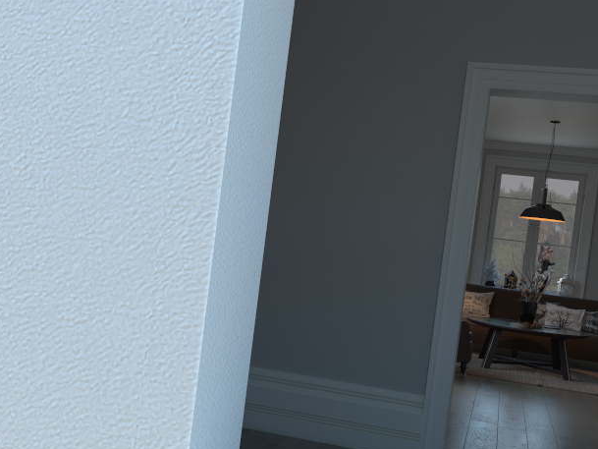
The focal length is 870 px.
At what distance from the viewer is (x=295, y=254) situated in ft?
16.5

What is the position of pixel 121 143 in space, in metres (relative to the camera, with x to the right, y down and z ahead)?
(-0.20, -0.09, 0.95)

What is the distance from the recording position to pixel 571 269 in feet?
38.2

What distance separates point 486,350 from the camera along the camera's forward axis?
10.1 m

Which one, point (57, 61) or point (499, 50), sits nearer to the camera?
point (57, 61)

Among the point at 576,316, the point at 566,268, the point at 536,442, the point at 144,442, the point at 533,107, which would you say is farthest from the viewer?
the point at 566,268

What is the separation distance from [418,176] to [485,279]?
713cm

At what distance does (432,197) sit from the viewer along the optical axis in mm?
4881

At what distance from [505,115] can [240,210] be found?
906 cm

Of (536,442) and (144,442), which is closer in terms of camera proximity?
(144,442)

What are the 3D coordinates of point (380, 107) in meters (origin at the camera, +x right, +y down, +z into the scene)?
(0.46, -0.66, 4.97)

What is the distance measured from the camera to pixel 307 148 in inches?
199

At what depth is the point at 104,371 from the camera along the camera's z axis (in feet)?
3.10

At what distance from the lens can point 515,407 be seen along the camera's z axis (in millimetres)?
7070

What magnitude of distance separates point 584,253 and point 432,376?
741 cm

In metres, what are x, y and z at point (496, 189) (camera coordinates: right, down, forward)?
(2.64, -0.47, 11.91)

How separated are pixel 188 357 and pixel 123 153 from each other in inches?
9.2

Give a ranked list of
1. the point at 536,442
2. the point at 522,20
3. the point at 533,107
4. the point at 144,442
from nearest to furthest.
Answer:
1. the point at 144,442
2. the point at 522,20
3. the point at 536,442
4. the point at 533,107

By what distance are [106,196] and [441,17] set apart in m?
4.23

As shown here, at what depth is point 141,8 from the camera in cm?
95

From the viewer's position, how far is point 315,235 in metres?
5.02

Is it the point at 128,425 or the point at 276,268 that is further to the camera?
the point at 276,268

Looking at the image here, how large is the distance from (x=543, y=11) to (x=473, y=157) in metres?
0.86
